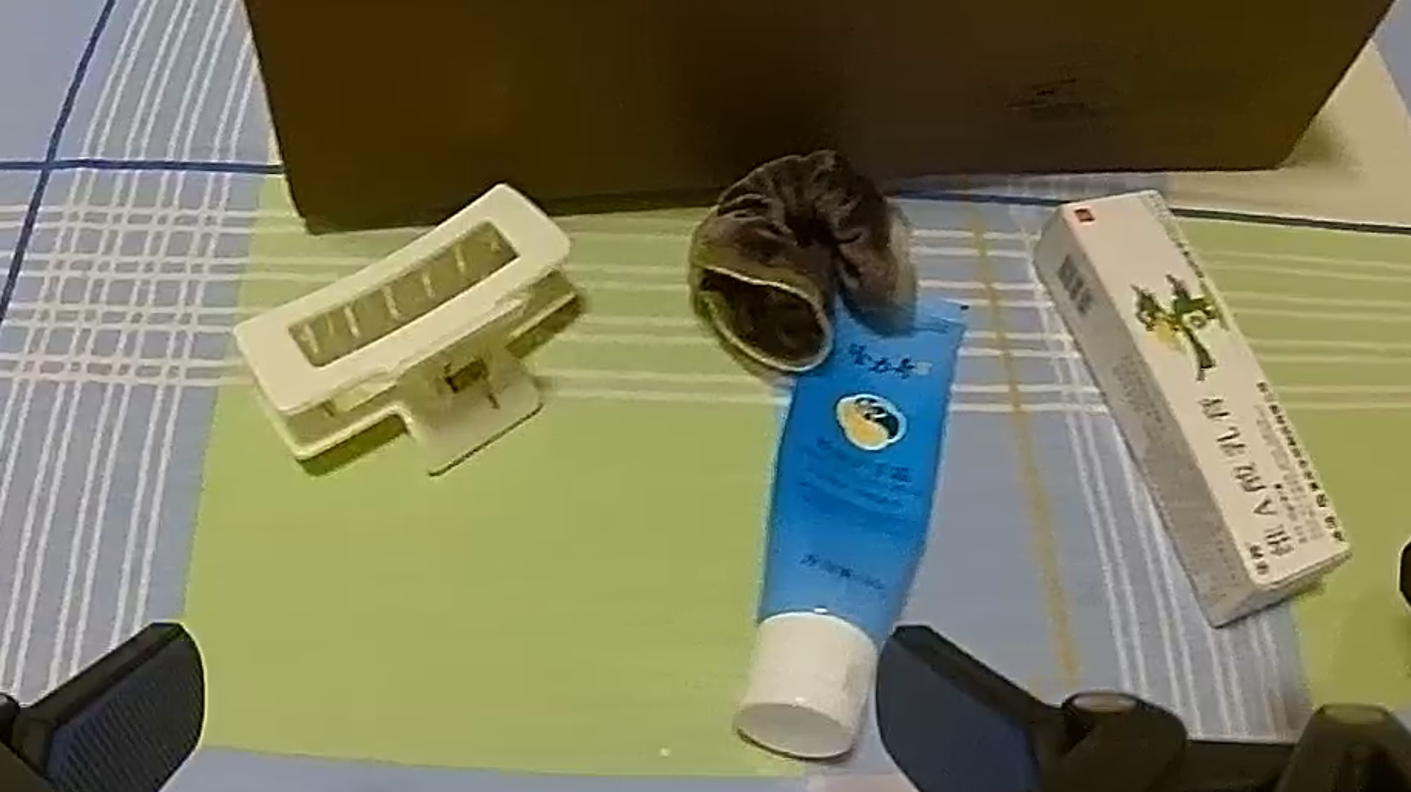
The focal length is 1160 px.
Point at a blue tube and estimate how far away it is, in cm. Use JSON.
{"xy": [861, 495], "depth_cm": 27.6}
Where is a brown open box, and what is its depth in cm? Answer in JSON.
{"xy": [822, 60], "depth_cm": 28.9}
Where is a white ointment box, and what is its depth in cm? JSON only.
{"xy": [1178, 398], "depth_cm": 27.4}
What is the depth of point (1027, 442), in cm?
29.8
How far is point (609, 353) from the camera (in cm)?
31.0
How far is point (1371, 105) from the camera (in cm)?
37.5
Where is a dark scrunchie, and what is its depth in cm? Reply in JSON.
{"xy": [796, 275], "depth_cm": 27.8}
